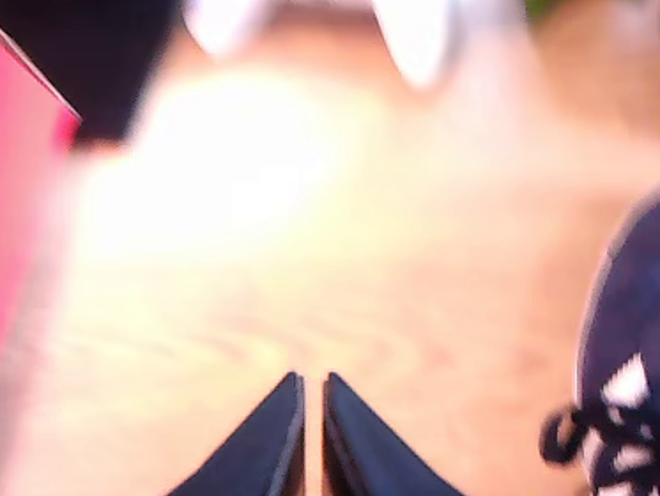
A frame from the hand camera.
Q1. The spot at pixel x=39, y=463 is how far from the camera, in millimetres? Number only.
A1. 382

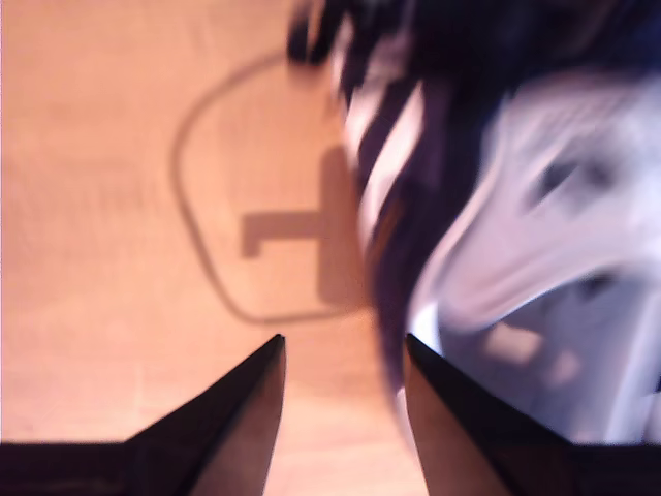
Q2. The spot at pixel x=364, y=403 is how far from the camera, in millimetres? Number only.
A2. 215

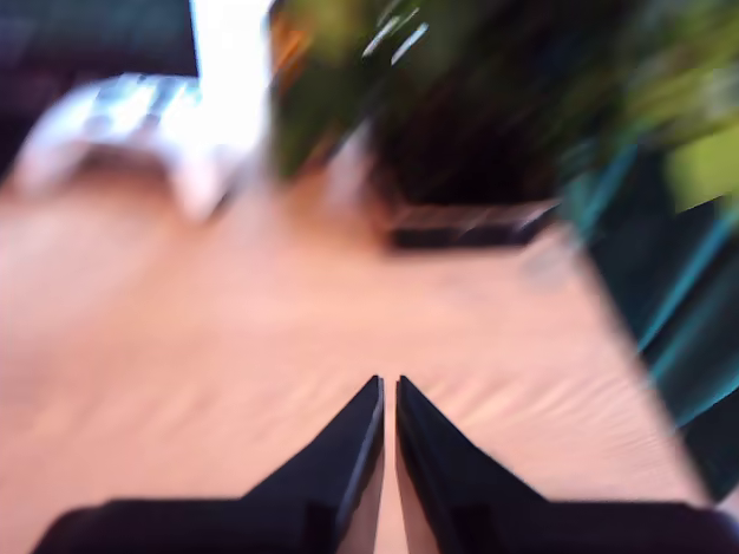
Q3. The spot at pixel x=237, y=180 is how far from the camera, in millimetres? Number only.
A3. 447

